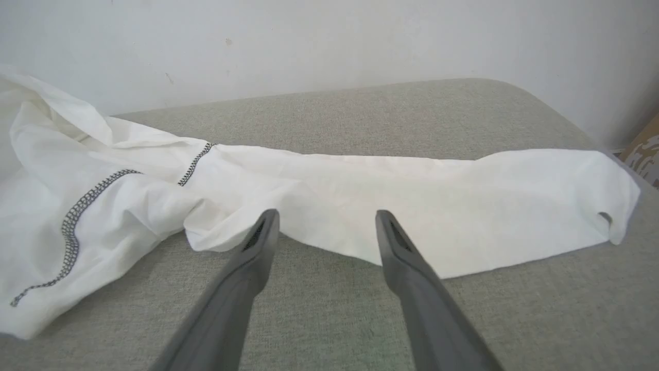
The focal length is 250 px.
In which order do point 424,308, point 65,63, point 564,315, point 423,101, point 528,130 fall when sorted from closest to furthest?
point 424,308 < point 564,315 < point 528,130 < point 423,101 < point 65,63

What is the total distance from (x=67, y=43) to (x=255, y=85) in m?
0.303

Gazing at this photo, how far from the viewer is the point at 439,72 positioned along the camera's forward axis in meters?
0.448

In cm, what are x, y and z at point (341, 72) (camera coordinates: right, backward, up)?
(2.5, -44.4, 19.5)

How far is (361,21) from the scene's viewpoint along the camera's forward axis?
0.389 m

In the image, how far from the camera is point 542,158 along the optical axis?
0.192 m

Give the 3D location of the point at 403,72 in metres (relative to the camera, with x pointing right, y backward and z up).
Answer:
(0.135, -0.448, 0.197)

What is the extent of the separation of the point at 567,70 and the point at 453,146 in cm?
43.1

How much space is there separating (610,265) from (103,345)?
30.0 centimetres

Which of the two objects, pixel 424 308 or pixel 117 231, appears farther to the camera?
pixel 117 231

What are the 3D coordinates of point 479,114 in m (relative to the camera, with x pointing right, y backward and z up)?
(0.170, -0.281, 0.078)

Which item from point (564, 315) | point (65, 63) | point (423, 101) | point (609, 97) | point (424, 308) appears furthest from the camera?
point (609, 97)

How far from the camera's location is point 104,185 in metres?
0.154

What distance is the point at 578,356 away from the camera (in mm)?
118

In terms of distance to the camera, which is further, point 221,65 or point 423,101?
point 221,65

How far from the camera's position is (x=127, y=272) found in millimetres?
158

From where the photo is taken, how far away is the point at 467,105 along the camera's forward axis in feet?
0.974

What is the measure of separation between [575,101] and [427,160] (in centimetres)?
53.6

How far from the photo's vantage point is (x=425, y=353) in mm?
62

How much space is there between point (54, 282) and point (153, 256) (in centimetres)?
6.0

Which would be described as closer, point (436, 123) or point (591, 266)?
point (591, 266)

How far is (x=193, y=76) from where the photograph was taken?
0.439m

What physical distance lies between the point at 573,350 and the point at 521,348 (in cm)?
2.7
